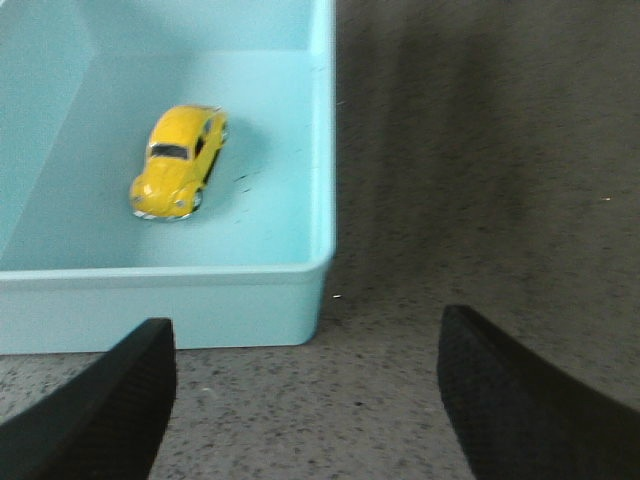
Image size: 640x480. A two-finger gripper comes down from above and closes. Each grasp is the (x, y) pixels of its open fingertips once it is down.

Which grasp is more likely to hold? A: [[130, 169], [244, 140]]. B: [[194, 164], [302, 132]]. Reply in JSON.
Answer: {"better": "A", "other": "finger_hits_object"}

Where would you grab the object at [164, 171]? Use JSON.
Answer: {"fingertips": [[141, 152], [228, 177]]}

